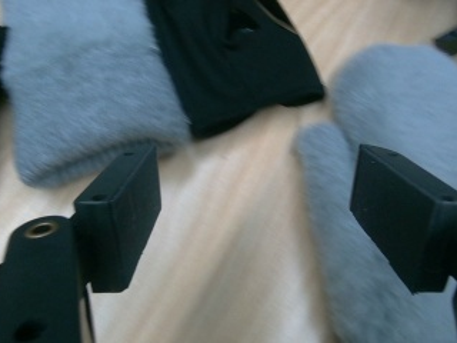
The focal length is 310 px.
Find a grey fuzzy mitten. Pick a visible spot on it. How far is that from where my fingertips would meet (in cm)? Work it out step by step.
Where the fingertips would meet: at (263, 189), depth ~ 11.2 cm
Grey fuzzy mitten: at (87, 82), depth ~ 15.7 cm
Forward = object depth - fingertip depth = 15.7 - 11.2 = 4.5 cm
Right of the fingertips ~ -8.5 cm
Down from the fingertips ~ -5.2 cm
Total distance = sqrt(forward**2 + right**2 + down**2) = sqrt(4.5**2 + (-8.5)**2 + (-5.2)**2) = 10.9 cm
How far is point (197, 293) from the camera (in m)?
0.147
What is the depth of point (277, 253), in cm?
15.7
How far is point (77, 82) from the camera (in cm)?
15.6
